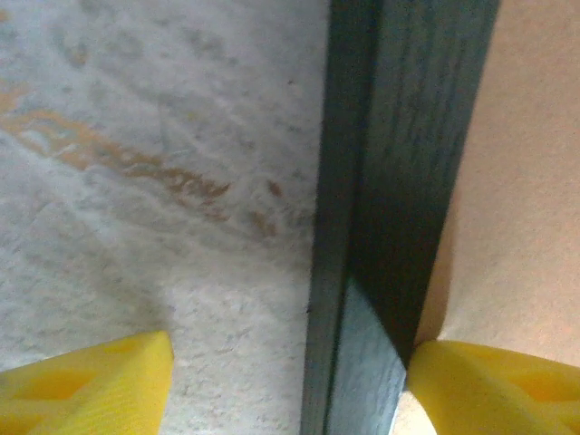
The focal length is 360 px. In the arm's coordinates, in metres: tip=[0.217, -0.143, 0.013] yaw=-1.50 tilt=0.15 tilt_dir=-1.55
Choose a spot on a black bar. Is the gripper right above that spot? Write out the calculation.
Black bar: at (405, 59)
Going straight down, the gripper lands at: (297, 340)
Offset right in the image: about 0.016 m
Offset up in the image: about 0.070 m
Image right, in the arm's axes = (cos(yaw), sin(yaw)) = (cos(-1.50), sin(-1.50)) = (0.071, -0.997)
Image up, in the arm's axes = (-sin(yaw), cos(yaw)) = (0.997, 0.071)
Move = offset right * image right + offset up * image up = 0.016 * (0.071, -0.997) + 0.070 * (0.997, 0.071) = (0.071, -0.011) m
Goal = tip + move = (0.217, -0.143) + (0.071, -0.011) = (0.288, -0.154) m
Length of the move = sqrt(0.071^2 + (-0.011)^2) = 0.072 m
Lined up (within 0.02 m)? 0.072 >= 0.02, so no
